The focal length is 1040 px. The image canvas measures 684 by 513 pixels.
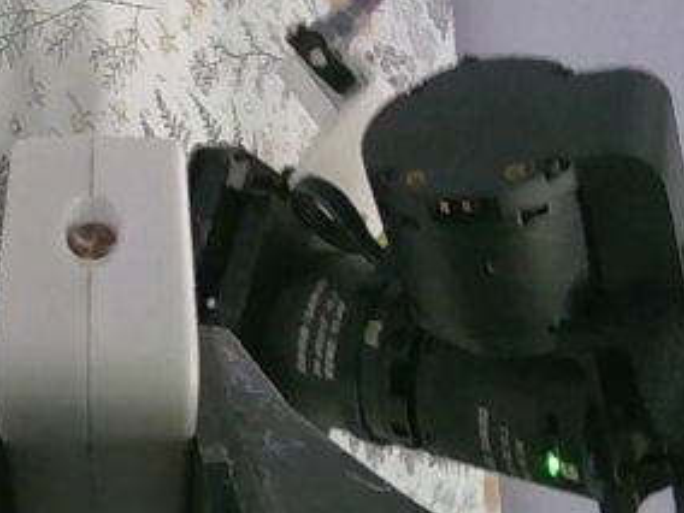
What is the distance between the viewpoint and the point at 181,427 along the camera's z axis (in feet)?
0.340

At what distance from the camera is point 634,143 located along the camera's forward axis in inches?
9.20

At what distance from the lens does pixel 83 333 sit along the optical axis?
0.101 metres

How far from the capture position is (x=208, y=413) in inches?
4.31

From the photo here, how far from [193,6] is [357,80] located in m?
0.201

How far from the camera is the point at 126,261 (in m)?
0.107

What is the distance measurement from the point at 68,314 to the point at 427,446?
221 mm

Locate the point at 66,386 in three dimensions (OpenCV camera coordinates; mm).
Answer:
(-27, 13, 99)

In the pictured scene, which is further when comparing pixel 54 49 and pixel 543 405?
pixel 54 49

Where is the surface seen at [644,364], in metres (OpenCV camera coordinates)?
(0.070, 0.025, 0.267)

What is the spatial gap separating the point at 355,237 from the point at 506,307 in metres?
0.103

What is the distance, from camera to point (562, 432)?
28.3cm

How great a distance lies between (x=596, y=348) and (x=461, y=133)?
2.56 inches

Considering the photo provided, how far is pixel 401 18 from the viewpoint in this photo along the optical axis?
32.06 inches

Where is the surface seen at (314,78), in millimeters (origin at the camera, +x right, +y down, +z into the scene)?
(-11, -63, 366)

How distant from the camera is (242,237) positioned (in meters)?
0.329

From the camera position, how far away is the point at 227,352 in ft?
0.426

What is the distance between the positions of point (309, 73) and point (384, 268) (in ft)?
0.272
